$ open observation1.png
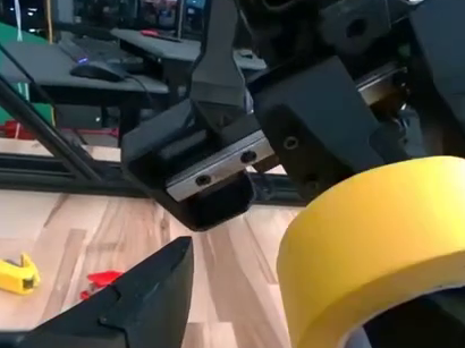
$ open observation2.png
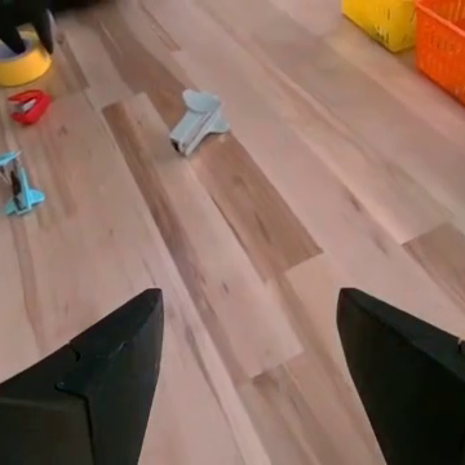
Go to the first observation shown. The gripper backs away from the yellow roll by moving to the left.
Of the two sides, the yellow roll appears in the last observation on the left.
